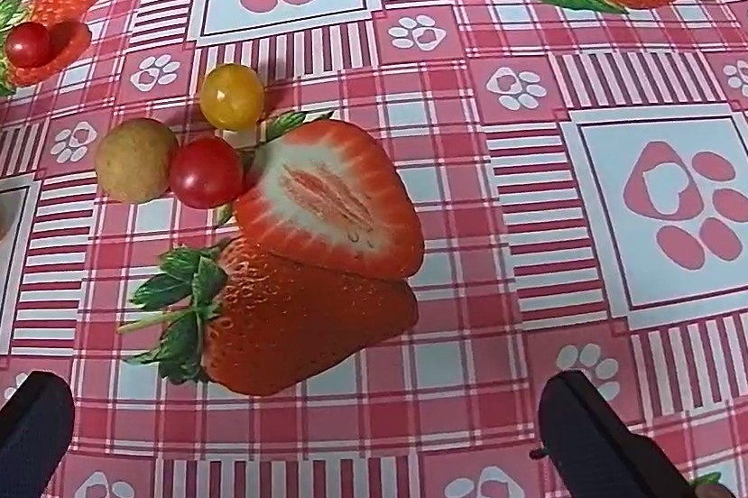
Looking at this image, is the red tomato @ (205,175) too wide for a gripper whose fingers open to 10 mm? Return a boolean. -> true
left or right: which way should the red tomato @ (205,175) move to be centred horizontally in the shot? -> right
